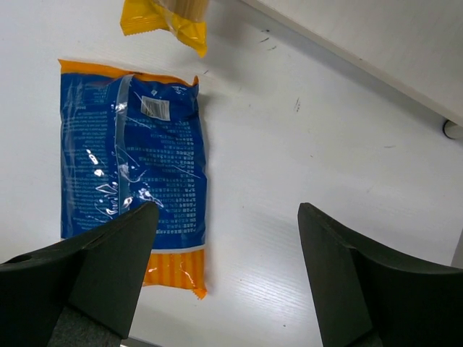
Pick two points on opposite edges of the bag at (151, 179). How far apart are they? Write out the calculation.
Actual size ≈ 17.1 cm
Edges: (61, 179), (206, 179)
Size in the image = 206 - 61 = 145 px
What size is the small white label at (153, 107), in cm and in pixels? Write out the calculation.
Actual size ≈ 3.1 cm
Edges: (141, 105), (169, 111)
Size in the image = sqrt((169 - 141)^2 + (111 - 105)^2) = 29 px
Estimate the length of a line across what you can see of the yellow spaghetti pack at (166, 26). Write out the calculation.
Actual size ≈ 7.8 cm
Edges: (120, 24), (206, 28)
Size in the image = sqrt((206 - 120)^2 + (28 - 24)^2) = 86 px
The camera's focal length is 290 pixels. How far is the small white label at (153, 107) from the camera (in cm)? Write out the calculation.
Depth = focal length * actual size / size in the image = 290 * 3.1 / 29 = 31.0 cm
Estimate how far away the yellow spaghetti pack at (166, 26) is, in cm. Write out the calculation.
Depth = focal length * actual size / size in the image = 290 * 7.8 / 86 = 26.3 cm
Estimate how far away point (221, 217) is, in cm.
34.6
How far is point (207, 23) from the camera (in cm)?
34.3
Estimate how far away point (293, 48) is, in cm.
33.9
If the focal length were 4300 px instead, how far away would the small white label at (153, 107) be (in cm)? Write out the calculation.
Depth = focal length * actual size / size in the image = 4300 * 3.1 / 29 = 459.7 cm
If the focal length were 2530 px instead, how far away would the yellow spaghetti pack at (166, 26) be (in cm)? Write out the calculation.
Depth = focal length * actual size / size in the image = 2530 * 7.8 / 86 = 229.5 cm
